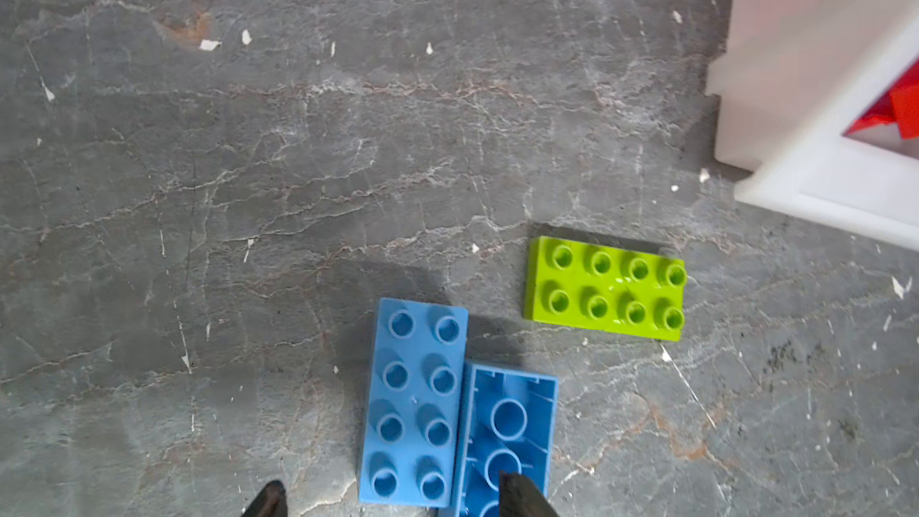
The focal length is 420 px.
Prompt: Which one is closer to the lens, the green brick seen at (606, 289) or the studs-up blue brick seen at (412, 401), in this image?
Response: studs-up blue brick

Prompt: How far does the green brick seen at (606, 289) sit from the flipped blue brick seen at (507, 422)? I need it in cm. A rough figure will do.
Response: 6

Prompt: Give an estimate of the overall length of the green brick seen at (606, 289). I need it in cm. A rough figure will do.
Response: 7

